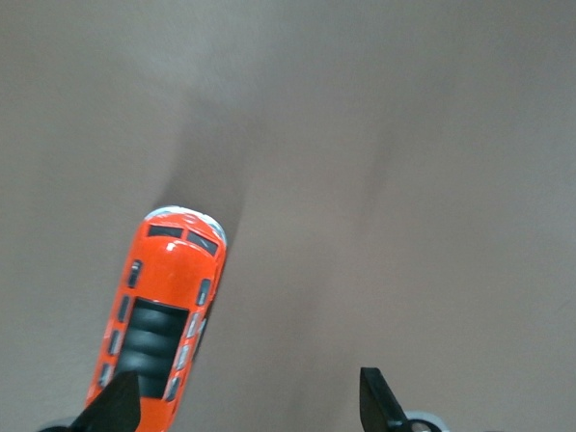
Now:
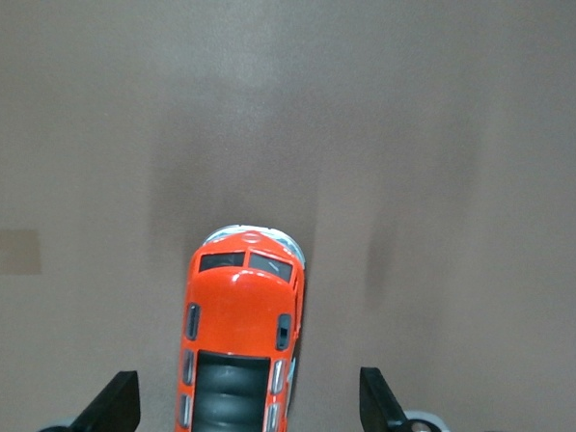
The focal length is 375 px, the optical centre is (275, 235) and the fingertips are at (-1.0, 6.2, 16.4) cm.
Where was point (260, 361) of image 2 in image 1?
[182, 311]
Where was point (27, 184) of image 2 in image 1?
out of view
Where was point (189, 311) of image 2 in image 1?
[132, 266]
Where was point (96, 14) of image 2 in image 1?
[90, 6]
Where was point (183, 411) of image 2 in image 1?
[112, 342]
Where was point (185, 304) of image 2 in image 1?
[129, 259]
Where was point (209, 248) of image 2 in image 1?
[156, 220]
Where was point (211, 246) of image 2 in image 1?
[157, 219]
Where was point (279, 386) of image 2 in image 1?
[192, 332]
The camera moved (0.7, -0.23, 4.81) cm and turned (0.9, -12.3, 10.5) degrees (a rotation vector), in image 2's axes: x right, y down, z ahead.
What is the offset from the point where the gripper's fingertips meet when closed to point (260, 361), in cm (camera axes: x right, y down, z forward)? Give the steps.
Match in image 1: (182, 311)
Lens distortion: small
With the camera's turn undone = (182, 311) rotated by (-0.9, 12.3, -10.5) degrees = (279, 323)
Parallax in y = 323 − 361 = -38 px
Pixels from centre = 323 − 235 = 88 px
Depth = (focal length × move down − pixels from centre × move ahead) / parallax = (375 × (-0.23) − 88 × 4.81) / (-38) = (-86.25 − 423.28) / (-38) = -509.53 / (-38) = 13.4 cm
Right of the camera = (x − centre x) × depth / focal length = (260 − 275) × 13.4 / 375 = -0.5 cm
Down from the camera = (y − centre y) × depth / focal length = (361 − 235) × 13.4 / 375 = 4.5 cm
From the fingertips = (right, down, depth) − fingertips = (-0.5, 4.5, 13.4) − (-1.0, 6.2, 16.4) = (0.5, -1.7, -3.0) cm
If I closed now, would that point be between the fingertips? no
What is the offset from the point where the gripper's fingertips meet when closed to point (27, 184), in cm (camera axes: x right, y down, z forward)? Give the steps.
Match in image 1: out of view, so can't triangulate
Depth ≈ 18.1 cm
Right of the camera = (x − centre x) × depth / focal length = (27 − 275) × 18.1 / 375 = -12.0 cm
Down from the camera = (y − centre y) × depth / focal length = (184 − 235) × 18.1 / 375 = -2.5 cm
From the fingertips = (right, down, depth) − fingertips = (-12.0, -2.5, 18.1) − (-1.0, 6.2, 16.4) = (-11.0, -8.7, 1.7) cm
If I closed now, would that point be between the fingertips? no
